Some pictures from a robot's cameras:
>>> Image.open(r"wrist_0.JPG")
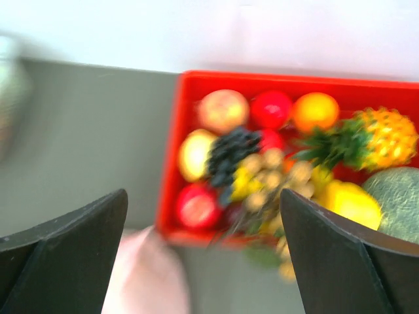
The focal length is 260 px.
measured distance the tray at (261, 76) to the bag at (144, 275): 0.363 m
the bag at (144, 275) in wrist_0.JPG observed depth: 0.324 m
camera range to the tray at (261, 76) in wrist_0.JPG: 0.448 m
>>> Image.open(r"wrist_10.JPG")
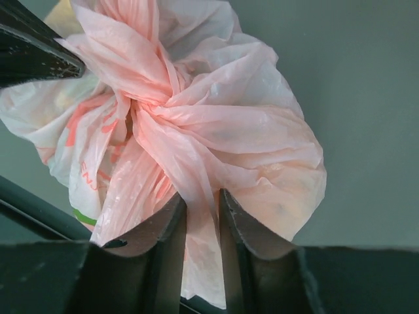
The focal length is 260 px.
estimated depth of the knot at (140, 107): 0.143 m
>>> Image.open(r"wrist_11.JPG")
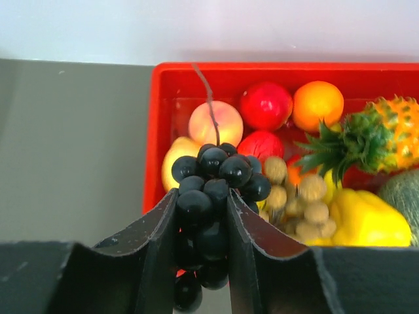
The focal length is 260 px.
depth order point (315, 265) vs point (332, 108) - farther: Point (332, 108)
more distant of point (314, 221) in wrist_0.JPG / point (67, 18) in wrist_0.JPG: Point (67, 18) in wrist_0.JPG
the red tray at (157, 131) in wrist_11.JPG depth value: 0.343 m
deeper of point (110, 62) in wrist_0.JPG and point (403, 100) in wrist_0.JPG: Point (110, 62) in wrist_0.JPG
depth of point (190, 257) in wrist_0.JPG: 0.431 m
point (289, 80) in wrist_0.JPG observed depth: 0.443 m
